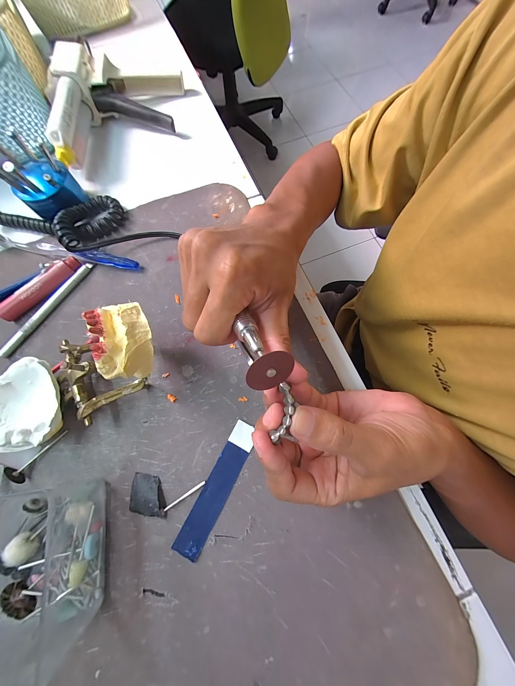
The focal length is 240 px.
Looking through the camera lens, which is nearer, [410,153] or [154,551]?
[154,551]

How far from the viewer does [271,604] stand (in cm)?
17.1

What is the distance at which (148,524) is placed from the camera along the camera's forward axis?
0.616 feet

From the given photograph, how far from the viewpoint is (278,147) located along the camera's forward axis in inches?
52.59

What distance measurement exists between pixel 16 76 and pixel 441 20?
2665 millimetres

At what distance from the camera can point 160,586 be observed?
0.176 meters

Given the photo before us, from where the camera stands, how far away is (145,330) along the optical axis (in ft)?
0.538

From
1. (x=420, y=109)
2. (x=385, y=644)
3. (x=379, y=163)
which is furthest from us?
(x=379, y=163)

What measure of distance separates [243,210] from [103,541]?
331 mm

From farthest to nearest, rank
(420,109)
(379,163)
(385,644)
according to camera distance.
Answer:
(379,163) → (420,109) → (385,644)

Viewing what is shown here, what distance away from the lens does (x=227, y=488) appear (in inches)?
7.61

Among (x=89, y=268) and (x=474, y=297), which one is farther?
(x=89, y=268)

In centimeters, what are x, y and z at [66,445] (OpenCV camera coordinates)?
(-16.4, 8.8, 20.7)

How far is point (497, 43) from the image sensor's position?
166 millimetres

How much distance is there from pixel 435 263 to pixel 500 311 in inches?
2.71

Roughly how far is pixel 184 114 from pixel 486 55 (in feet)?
1.123

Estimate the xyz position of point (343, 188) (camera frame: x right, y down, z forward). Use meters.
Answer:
(0.108, -0.193, 0.301)

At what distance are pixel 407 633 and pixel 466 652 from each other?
3.7cm

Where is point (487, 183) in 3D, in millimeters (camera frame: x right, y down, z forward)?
(160, -111, 169)

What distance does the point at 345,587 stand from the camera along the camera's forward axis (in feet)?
0.564

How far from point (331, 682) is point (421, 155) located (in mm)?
420

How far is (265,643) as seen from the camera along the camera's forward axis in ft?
0.540
